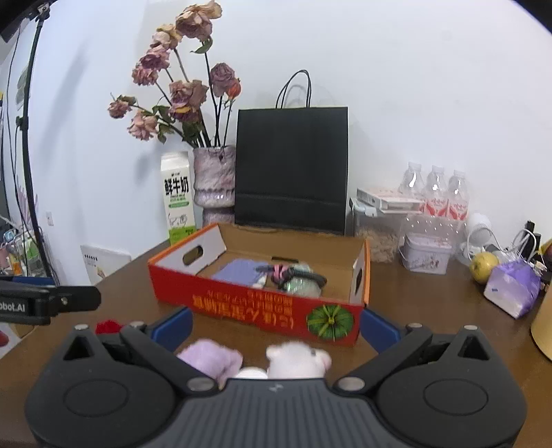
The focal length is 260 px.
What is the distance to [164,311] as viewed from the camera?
1.222 feet

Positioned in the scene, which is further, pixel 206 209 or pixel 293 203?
pixel 206 209

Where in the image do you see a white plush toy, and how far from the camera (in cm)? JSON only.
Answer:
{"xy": [296, 358], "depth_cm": 23.2}

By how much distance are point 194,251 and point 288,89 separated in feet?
1.495

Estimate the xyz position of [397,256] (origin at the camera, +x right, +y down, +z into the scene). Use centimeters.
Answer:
(28.4, 1.9, 56.0)

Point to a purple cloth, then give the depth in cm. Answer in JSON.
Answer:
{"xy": [241, 271], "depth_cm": 46.5}

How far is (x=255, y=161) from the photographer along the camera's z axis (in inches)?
21.54

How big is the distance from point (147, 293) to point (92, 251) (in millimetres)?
879

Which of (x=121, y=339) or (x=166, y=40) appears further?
(x=166, y=40)

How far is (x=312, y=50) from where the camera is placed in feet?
1.634

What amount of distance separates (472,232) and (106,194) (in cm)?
122.9

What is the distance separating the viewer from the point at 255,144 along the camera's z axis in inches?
20.97

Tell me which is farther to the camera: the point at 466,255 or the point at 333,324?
the point at 466,255

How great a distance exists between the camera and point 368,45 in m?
0.453

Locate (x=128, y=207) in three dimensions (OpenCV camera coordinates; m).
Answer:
(-0.558, -0.151, 0.839)

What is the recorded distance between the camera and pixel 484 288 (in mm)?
412

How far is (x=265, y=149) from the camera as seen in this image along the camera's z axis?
0.530m

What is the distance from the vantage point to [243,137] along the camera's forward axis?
0.535 metres

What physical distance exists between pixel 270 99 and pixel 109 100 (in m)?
0.660
